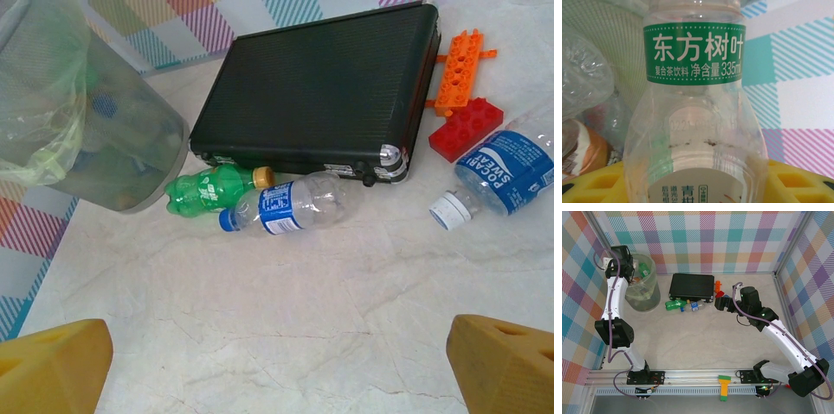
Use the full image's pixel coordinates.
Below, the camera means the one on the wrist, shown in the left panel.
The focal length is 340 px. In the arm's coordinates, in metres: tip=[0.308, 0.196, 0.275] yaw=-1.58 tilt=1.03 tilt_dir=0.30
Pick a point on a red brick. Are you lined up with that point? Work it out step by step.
Red brick: at (463, 130)
Spot straight below the gripper: (416, 373)
Error right in the picture ≈ 0.092 m
Error up in the picture ≈ 0.217 m
Picture right, in the arm's axes = (cos(yaw), sin(yaw)) = (cos(-1.58), sin(-1.58)) = (-0.009, -1.000)
Picture up, in the arm's axes = (-sin(yaw), cos(yaw)) = (1.000, -0.009)
Move = error right × picture right + error up × picture up = 0.092 × (-0.009, -1.000) + 0.217 × (1.000, -0.009) = (0.216, -0.094) m
Goal = tip + move = (0.308, 0.196) + (0.216, -0.094) = (0.524, 0.102) m
Distance to move = √(0.216² + (-0.094)²) = 0.236 m
Lined up (within 0.02 m)? 0.236 ≥ 0.02, so no
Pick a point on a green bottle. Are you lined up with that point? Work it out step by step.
Green bottle: at (208, 190)
Spot straight below the gripper: (416, 373)
Error right in the picture ≈ -0.201 m
Error up in the picture ≈ 0.215 m
Picture right, in the arm's axes = (cos(yaw), sin(yaw)) = (cos(-1.58), sin(-1.58)) = (-0.009, -1.000)
Picture up, in the arm's axes = (-sin(yaw), cos(yaw)) = (1.000, -0.009)
Move = error right × picture right + error up × picture up = -0.201 × (-0.009, -1.000) + 0.215 × (1.000, -0.009) = (0.217, 0.199) m
Goal = tip + move = (0.308, 0.196) + (0.217, 0.199) = (0.525, 0.395) m
Distance to move = √(0.217² + 0.199²) = 0.294 m
Lined up (within 0.02 m)? 0.294 ≥ 0.02, so no
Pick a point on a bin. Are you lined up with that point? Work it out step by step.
Bin: at (78, 112)
Spot straight below the gripper: (416, 373)
Error right in the picture ≈ -0.310 m
Error up in the picture ≈ 0.291 m
Picture right, in the arm's axes = (cos(yaw), sin(yaw)) = (cos(-1.58), sin(-1.58)) = (-0.009, -1.000)
Picture up, in the arm's axes = (-sin(yaw), cos(yaw)) = (1.000, -0.009)
Move = error right × picture right + error up × picture up = -0.310 × (-0.009, -1.000) + 0.291 × (1.000, -0.009) = (0.294, 0.307) m
Goal = tip + move = (0.308, 0.196) + (0.294, 0.307) = (0.602, 0.503) m
Distance to move = √(0.294² + 0.307²) = 0.425 m
Lined up (within 0.02 m)? 0.425 ≥ 0.02, so no
